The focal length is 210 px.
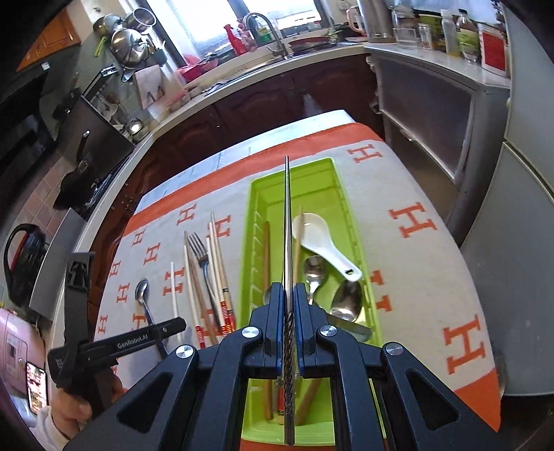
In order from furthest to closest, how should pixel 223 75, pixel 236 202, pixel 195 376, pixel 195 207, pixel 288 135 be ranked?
pixel 223 75 > pixel 288 135 > pixel 195 207 > pixel 236 202 > pixel 195 376

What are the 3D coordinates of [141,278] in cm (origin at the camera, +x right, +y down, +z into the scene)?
(-28.2, 7.8, 33.8)

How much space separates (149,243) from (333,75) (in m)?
0.938

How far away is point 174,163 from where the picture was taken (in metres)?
0.960

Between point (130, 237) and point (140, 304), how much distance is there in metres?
0.250

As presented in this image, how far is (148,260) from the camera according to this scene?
0.360 m

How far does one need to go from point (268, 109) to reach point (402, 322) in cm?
95.5

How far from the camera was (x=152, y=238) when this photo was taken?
0.398 meters

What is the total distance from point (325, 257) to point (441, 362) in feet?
0.515

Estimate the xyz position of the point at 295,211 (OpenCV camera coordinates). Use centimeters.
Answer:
(1.2, -3.7, 28.8)

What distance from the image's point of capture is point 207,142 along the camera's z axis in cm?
91.5

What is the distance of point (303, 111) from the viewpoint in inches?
33.34

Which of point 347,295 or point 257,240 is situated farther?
point 257,240

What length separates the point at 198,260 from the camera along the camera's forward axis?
0.300 metres

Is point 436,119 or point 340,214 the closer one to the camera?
point 340,214

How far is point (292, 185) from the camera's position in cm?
28.9

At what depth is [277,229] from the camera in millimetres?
280
